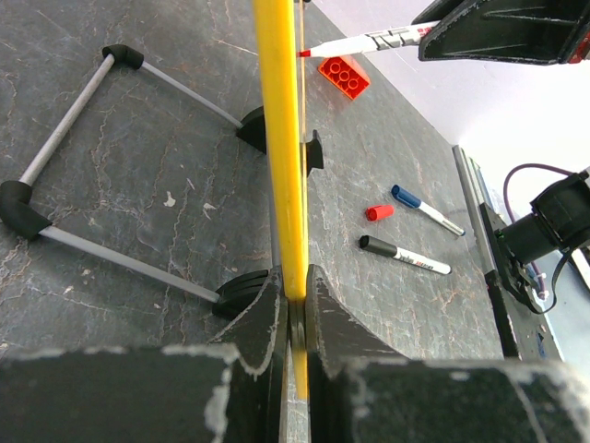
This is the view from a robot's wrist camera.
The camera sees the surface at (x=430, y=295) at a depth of 36 cm.
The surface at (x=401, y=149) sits 55 cm from the camera.
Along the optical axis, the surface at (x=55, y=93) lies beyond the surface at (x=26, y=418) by 18 cm.
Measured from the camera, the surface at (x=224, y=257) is 22 cm away.
